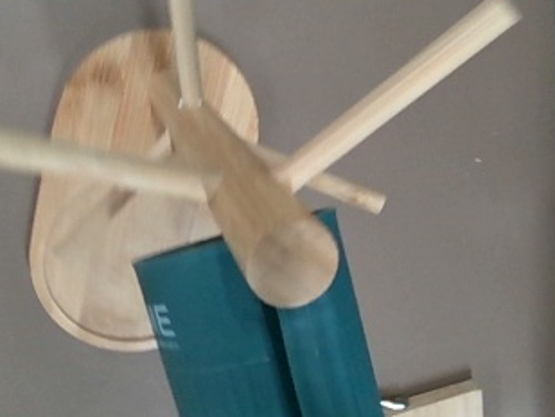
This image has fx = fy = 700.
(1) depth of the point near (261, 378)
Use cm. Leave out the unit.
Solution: 22.3
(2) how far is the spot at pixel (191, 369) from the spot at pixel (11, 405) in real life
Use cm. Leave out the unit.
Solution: 30.7
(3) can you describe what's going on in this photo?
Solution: a wooden stand with a thick central post and several pegs sticking out is seen from above, a bit blurry. behind it are a rounded wooden board and a dark teal box or book-like item, all on a plain grey-brown surface. part of another light wooden piece shows at the bottom right.
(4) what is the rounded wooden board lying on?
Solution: a grey-brown surface
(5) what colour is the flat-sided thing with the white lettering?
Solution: dark teal
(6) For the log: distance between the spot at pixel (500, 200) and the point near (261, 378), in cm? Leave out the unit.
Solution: 36.1
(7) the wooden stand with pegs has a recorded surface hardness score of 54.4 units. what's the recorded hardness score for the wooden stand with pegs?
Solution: its recorded surface hardness score is 54.4 units.
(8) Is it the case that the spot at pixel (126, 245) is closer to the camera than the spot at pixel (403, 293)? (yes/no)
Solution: Yes
